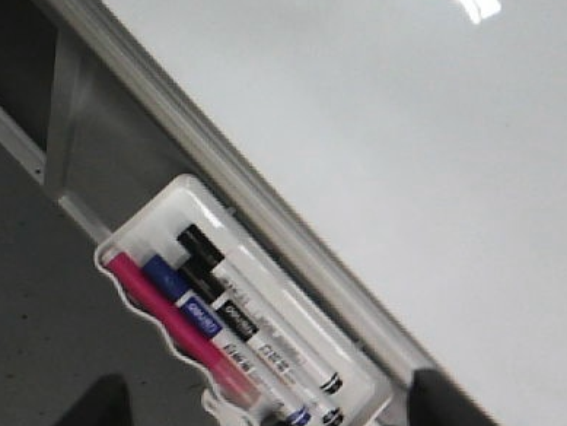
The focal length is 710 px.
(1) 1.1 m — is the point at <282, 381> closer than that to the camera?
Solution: Yes
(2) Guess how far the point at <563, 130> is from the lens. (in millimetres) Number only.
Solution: 268
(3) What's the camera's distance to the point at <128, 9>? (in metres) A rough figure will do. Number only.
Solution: 0.31
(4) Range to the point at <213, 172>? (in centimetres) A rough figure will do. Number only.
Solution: 31
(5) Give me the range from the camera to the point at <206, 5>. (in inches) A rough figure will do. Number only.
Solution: 12
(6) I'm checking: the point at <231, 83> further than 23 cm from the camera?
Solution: Yes
